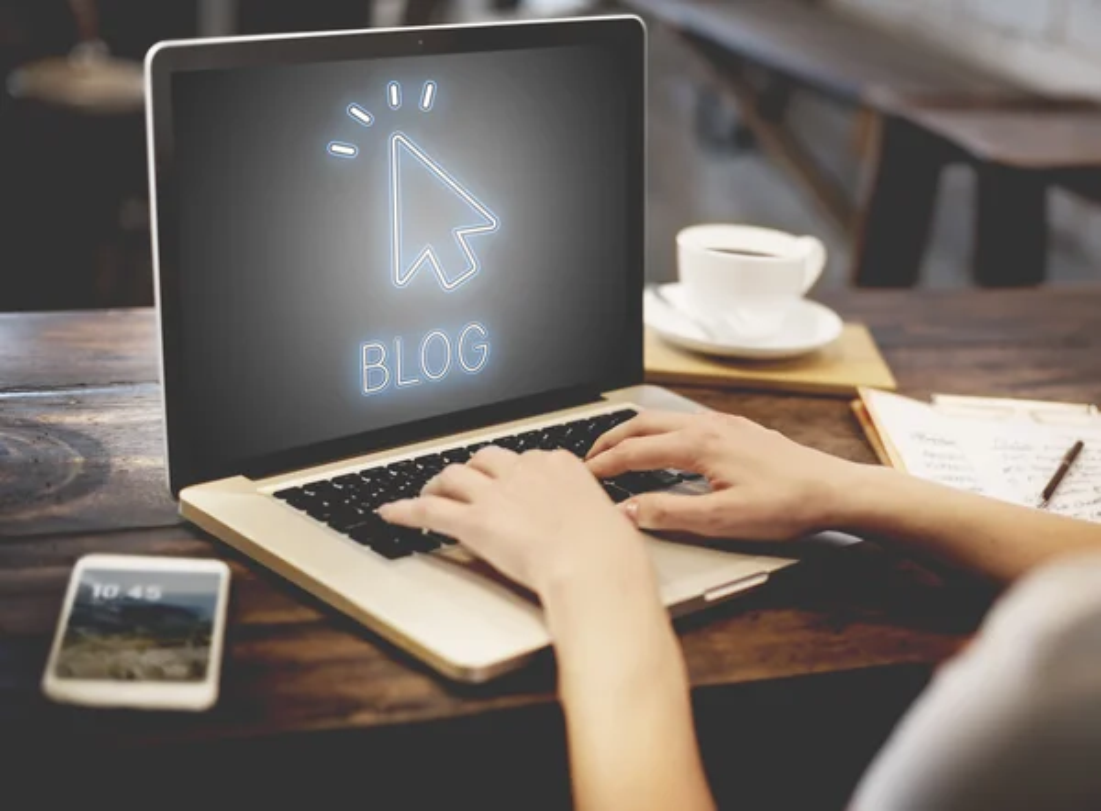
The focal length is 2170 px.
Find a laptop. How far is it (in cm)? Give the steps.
Location: (404, 303)
Edges: (371, 33), (454, 677)
Apparent size = sqrt((454 - 371)^2 + (677 - 33)^2) = 649 px
Real size ≈ 32.2 cm
Depth = focal length * real size / apparent size = 2170 * 32.2 / 649 = 107.7 cm
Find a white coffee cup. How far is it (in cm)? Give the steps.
Location: (745, 277)
Edges: (681, 277), (821, 274)
Apparent size = sqrt((821 - 681)^2 + (277 - 274)^2) = 140 px
Real size ≈ 8.2 cm
Depth = focal length * real size / apparent size = 2170 * 8.2 / 140 = 127.1 cm
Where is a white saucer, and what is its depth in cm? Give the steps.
Location: (775, 345)
Edges: (645, 318), (837, 336)
Apparent size = sqrt((837 - 645)^2 + (336 - 318)^2) = 193 px
Real size ≈ 11.6 cm
Depth = focal length * real size / apparent size = 2170 * 11.6 / 193 = 130.4 cm
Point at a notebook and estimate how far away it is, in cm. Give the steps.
Location: (778, 375)
Edges: (646, 367), (889, 367)
Apparent size = 889 - 646 = 243 px
Real size ≈ 14.1 cm
Depth = focal length * real size / apparent size = 2170 * 14.1 / 243 = 125.9 cm
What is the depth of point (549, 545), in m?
0.953
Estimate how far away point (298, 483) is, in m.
1.049
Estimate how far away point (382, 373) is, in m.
1.098
